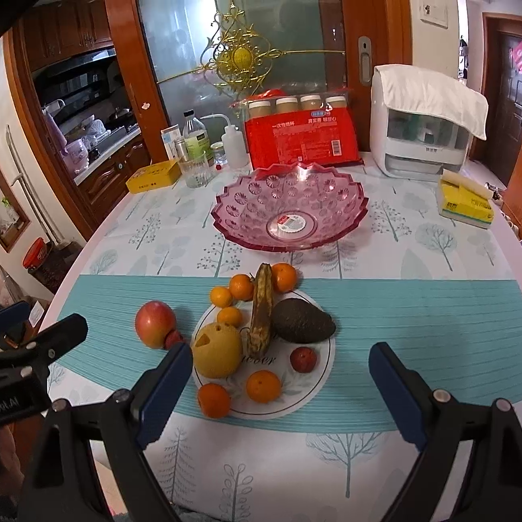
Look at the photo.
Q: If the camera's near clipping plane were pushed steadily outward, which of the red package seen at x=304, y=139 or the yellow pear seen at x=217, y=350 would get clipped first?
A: The yellow pear
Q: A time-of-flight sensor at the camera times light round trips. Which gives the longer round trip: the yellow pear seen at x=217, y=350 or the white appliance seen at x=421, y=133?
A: The white appliance
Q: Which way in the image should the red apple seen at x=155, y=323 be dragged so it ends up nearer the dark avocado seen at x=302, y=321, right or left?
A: Right
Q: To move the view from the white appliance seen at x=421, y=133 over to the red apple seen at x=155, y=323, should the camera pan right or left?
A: Left
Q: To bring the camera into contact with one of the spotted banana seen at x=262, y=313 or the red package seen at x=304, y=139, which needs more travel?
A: The red package
